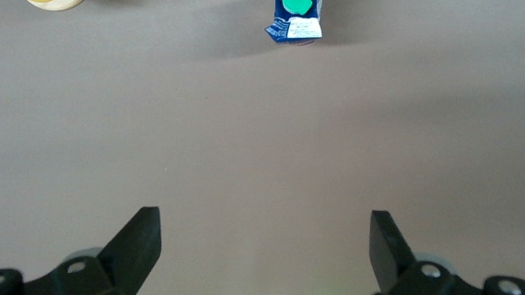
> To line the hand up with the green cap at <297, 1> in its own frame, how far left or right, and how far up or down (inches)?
Right 0.8in; up 5.7in
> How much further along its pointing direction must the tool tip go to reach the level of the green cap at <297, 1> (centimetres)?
Around 24.0cm
